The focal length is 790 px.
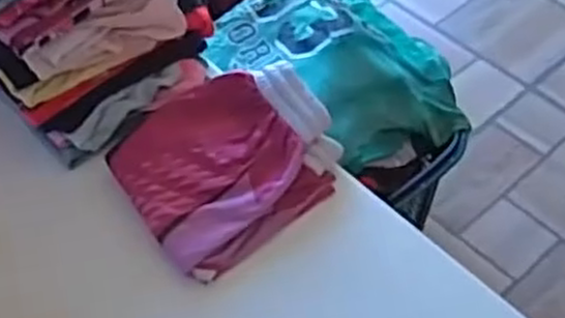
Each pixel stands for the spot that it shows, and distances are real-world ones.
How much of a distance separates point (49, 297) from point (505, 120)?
133.4 cm

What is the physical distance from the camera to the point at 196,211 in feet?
2.440

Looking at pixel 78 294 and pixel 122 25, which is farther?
pixel 122 25

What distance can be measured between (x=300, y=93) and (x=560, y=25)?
1.464m

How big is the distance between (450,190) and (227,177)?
40.56 inches

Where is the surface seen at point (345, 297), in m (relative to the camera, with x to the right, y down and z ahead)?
(0.059, 0.131, 0.747)

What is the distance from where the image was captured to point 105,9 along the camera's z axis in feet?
2.594

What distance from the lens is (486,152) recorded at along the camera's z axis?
176.2 cm

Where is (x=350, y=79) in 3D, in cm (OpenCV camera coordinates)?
(9.9, -11.6, 114.6)

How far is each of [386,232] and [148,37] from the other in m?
0.321

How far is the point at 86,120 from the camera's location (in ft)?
2.721

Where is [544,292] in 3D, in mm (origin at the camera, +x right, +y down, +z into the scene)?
(508, 258, 1537)

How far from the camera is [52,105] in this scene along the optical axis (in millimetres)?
803

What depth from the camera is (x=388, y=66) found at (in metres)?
1.209

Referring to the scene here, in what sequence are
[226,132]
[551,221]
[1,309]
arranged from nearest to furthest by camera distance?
[1,309] → [226,132] → [551,221]

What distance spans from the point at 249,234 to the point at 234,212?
0.025m

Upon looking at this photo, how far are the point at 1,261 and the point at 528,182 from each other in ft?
4.185

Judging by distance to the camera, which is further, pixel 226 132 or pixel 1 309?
pixel 226 132

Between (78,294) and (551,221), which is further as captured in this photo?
(551,221)

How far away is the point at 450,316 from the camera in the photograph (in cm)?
72.3

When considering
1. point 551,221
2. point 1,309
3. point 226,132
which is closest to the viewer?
point 1,309

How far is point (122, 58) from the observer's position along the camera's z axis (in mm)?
818

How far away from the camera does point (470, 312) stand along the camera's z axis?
0.718 meters
